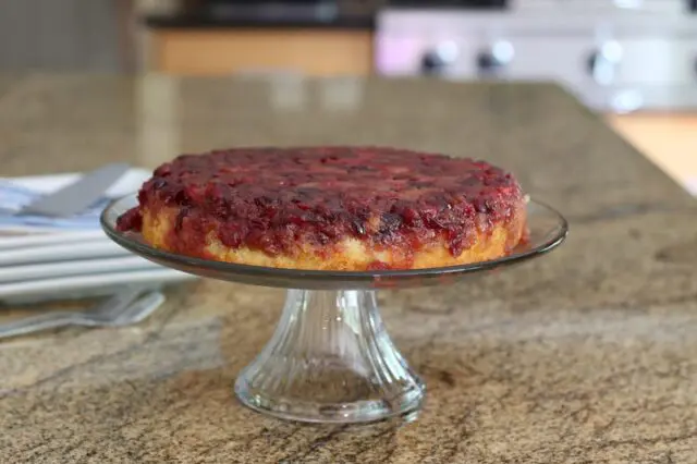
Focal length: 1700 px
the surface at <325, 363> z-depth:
103 cm
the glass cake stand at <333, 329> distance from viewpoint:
103 cm
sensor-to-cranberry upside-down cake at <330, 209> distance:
99 cm
